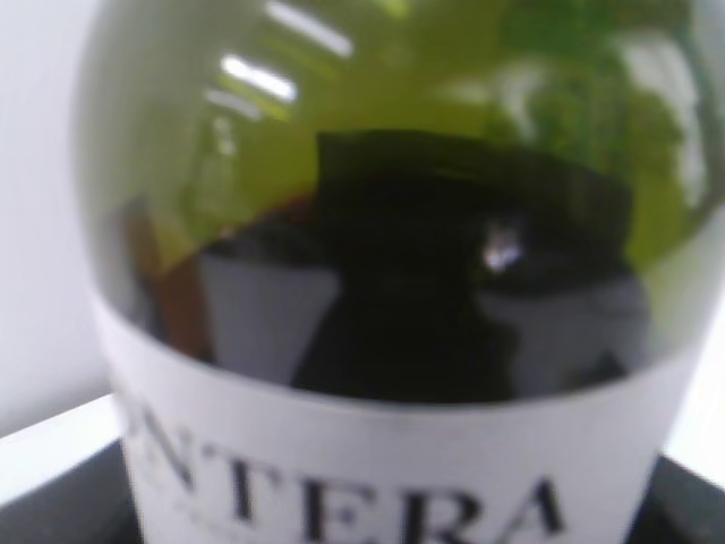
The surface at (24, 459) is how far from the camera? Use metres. Approx. 0.216 metres
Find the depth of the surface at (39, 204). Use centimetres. Approx. 21.5 centimetres
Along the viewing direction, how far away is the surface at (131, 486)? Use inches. Approx. 2.8 inches
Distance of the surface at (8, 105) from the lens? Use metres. Approx. 0.198 metres
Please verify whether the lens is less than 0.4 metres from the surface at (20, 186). Yes
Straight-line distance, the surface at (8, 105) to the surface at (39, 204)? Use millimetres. Approx. 37 millimetres
